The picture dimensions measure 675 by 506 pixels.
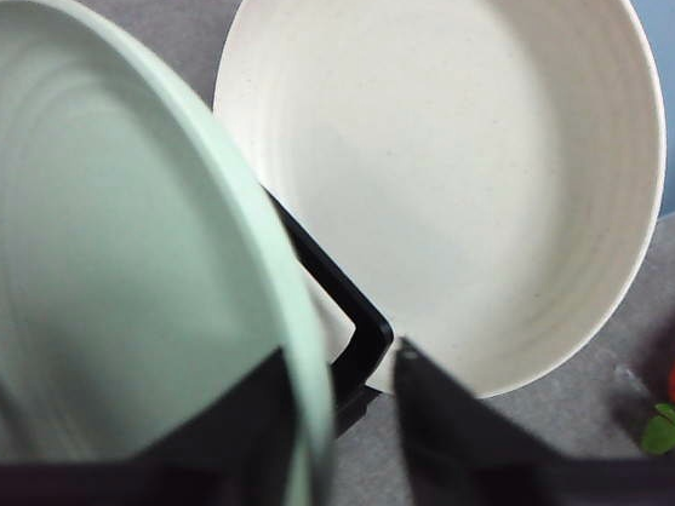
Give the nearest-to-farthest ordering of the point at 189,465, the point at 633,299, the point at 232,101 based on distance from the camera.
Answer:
the point at 189,465
the point at 232,101
the point at 633,299

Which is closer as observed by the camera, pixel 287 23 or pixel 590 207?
pixel 590 207

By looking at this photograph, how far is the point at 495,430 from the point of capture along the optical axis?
0.087 metres

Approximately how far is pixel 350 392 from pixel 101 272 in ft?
0.365

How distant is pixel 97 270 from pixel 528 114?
15.3 cm

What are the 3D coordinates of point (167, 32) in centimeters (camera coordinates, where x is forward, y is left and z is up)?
(39.6, 12.1, 15.9)

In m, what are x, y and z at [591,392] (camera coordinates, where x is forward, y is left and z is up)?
(0.294, -0.136, -0.075)

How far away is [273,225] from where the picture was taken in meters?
0.109

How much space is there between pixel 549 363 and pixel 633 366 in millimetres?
141

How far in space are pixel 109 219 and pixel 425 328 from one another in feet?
0.439

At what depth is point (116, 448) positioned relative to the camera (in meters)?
0.184

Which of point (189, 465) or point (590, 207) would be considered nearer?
point (189, 465)

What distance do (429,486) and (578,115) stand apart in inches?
5.37

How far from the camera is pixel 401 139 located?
0.749 ft

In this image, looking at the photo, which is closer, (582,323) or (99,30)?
(99,30)

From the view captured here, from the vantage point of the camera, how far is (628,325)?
1.044 ft

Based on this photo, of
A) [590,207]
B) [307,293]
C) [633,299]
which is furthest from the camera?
[633,299]

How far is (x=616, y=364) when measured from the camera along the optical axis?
304 mm

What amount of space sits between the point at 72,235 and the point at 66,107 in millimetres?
39

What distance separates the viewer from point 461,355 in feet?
0.734

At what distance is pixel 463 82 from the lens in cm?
20.8

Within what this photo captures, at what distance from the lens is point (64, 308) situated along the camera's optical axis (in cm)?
18.4

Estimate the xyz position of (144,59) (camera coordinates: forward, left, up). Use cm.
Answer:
(11.7, 4.1, 4.1)
